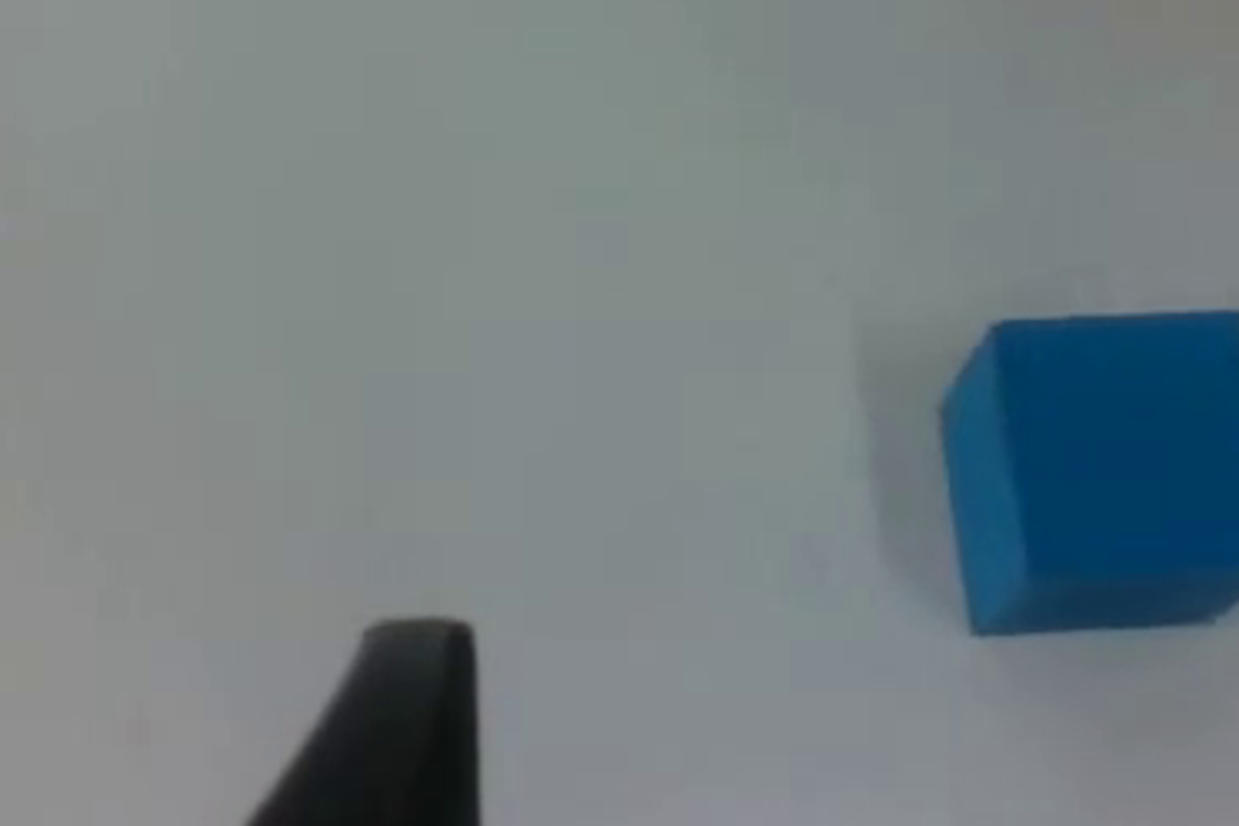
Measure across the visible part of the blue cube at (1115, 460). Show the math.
Physical size ≈ 6.4 cm
Opposite edges: (1104, 317), (1128, 629)
Apparent size = √((1128 - 1104)² + (629 - 317)²) = 313 px
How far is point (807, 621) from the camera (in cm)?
40.9
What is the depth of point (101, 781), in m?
0.39
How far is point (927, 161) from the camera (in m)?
0.45
